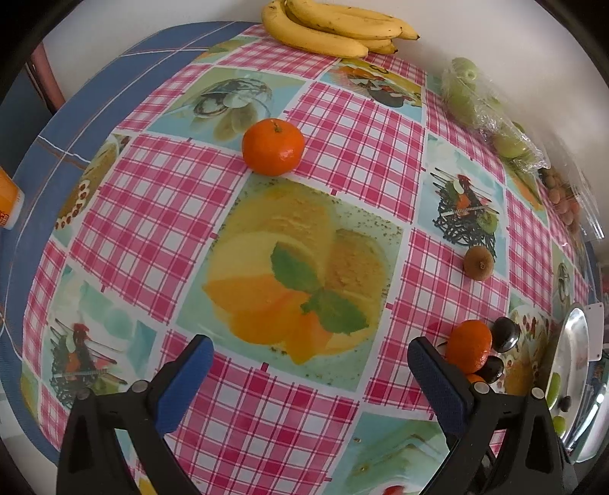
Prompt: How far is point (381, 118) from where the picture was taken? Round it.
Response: approximately 18 cm

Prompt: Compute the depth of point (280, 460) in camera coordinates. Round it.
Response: approximately 10 cm

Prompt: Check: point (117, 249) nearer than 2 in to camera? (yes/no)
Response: no

